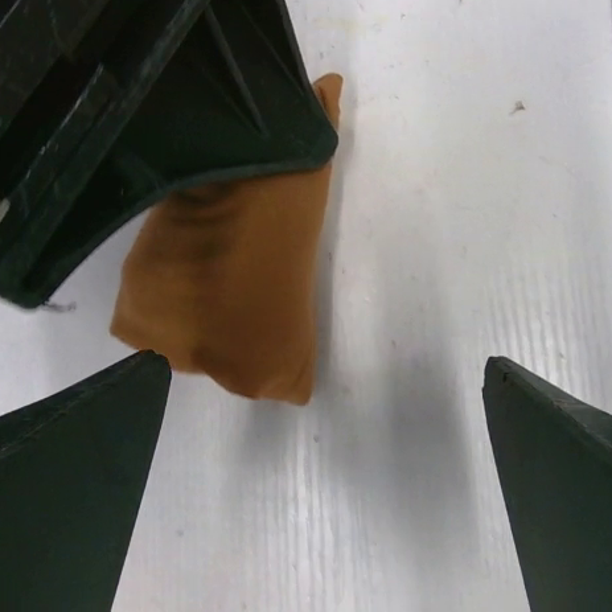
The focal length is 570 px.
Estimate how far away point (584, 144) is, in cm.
21.0
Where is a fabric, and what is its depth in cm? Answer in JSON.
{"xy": [214, 304], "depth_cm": 17.3}
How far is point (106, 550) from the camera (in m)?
0.11
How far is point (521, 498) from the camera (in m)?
0.12
